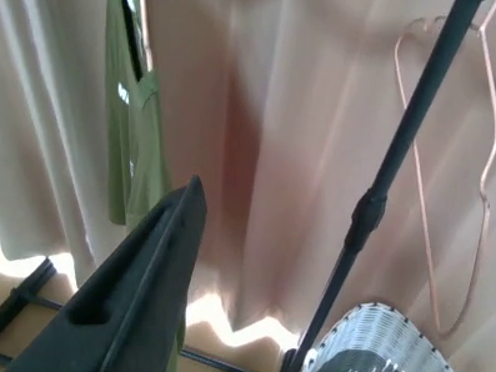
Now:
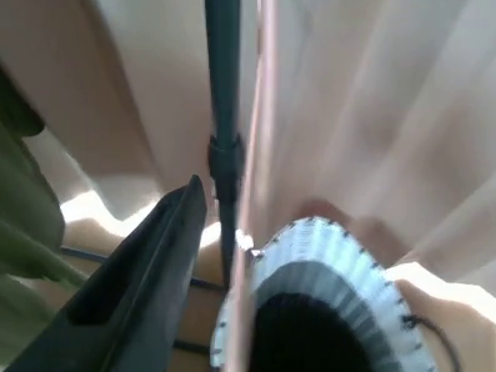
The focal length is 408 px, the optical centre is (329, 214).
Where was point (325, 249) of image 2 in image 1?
[382, 337]
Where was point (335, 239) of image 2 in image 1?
[395, 325]
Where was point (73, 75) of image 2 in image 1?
[203, 168]
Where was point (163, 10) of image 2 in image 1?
[302, 122]
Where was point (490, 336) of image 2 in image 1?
out of view
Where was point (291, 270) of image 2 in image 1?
[345, 360]
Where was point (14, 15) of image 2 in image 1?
[187, 120]
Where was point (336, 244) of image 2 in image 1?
[395, 330]
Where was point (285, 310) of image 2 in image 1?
out of view
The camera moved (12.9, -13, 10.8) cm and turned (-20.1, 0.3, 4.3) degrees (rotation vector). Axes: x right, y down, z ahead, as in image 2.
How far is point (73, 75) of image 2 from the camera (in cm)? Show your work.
Match in image 1: (203, 168)
Lens distortion: too large to triangulate
Depth by eye: about 63.3 cm
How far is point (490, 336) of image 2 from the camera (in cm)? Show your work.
Match in image 1: out of view, so can't triangulate
Depth by eye: about 119.4 cm
